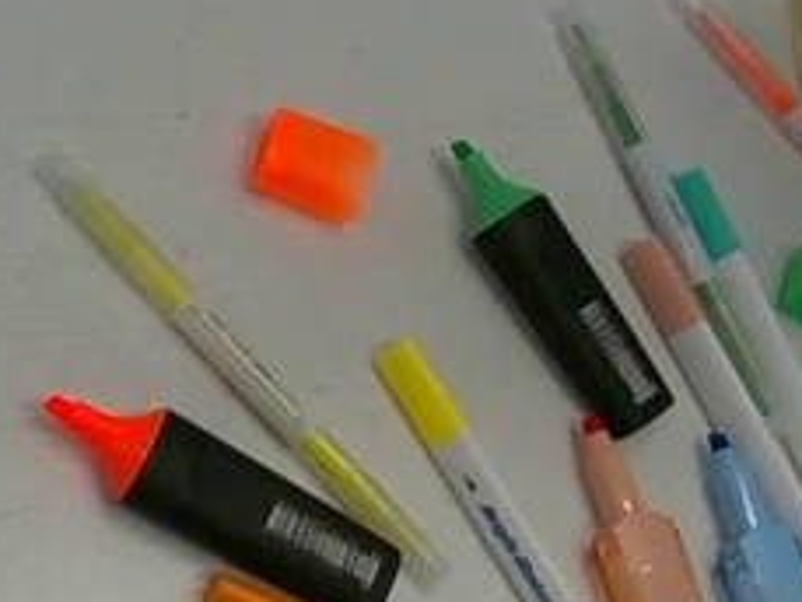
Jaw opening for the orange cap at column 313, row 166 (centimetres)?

3.3

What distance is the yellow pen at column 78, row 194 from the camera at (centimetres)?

36.9

